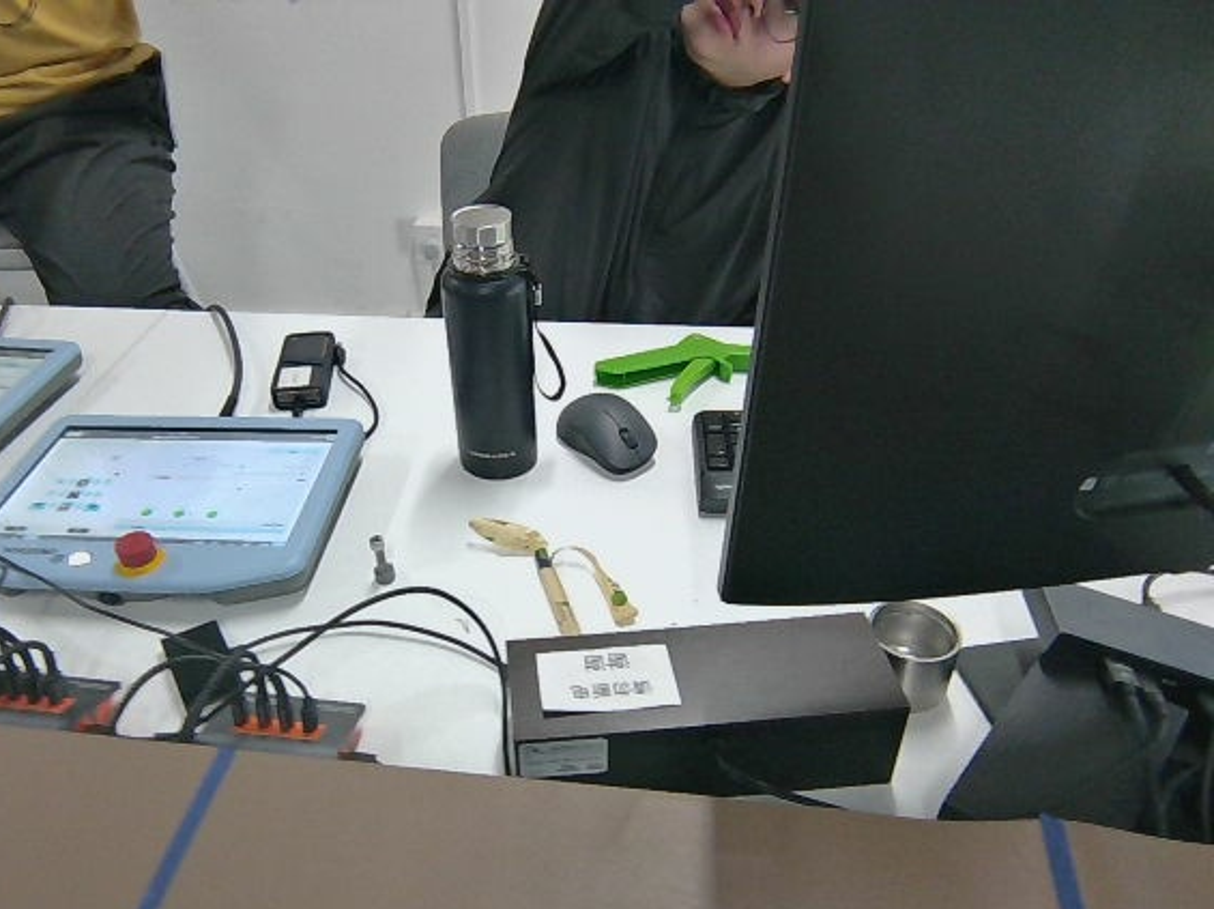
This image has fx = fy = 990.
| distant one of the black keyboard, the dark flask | the black keyboard |
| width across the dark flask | 6.8 centimeters |
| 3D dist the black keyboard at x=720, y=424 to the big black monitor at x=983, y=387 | 44.1 centimeters |
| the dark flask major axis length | 22.9 centimeters |
